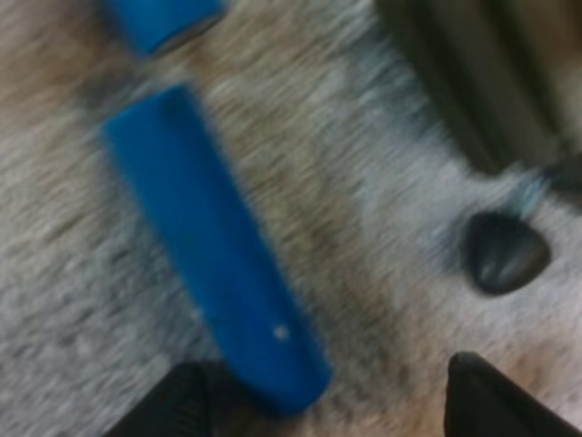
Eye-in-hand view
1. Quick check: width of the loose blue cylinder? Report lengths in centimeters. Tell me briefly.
roughly 1.7 cm
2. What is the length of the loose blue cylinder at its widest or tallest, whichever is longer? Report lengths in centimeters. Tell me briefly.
Roughly 6.5 cm.
